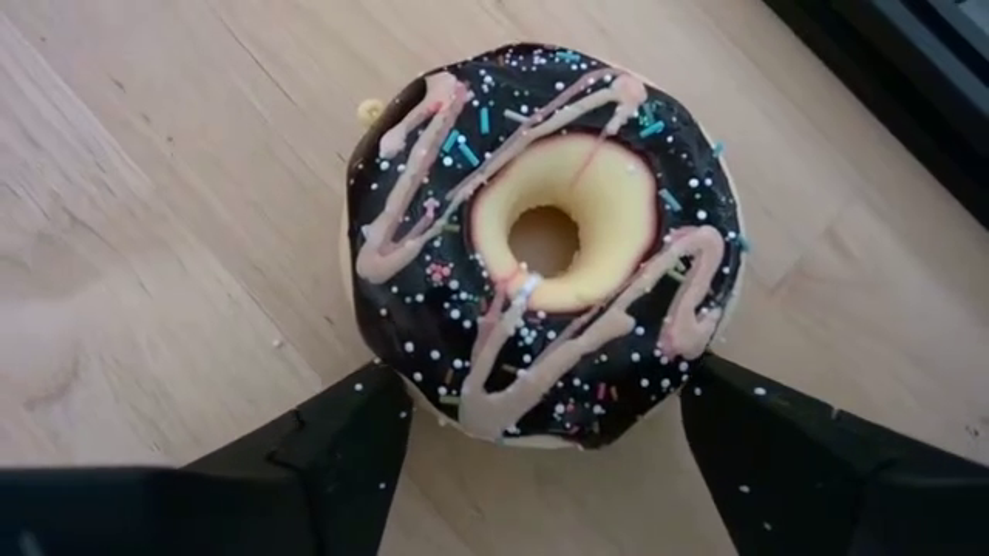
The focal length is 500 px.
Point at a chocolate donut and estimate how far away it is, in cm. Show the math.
Pixel: (544, 357)
Edge pixels: (369, 131), (702, 353)
Apparent size = √((702 - 369)² + (353 - 131)²) = 400 px
Actual size ≈ 6.4 cm
Distance from the camera = focal length × actual size / apparent size = 500 × 6.4 / 400 = 8.0 cm
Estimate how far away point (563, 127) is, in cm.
7.9
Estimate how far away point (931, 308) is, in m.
0.121
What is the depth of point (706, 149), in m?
0.084
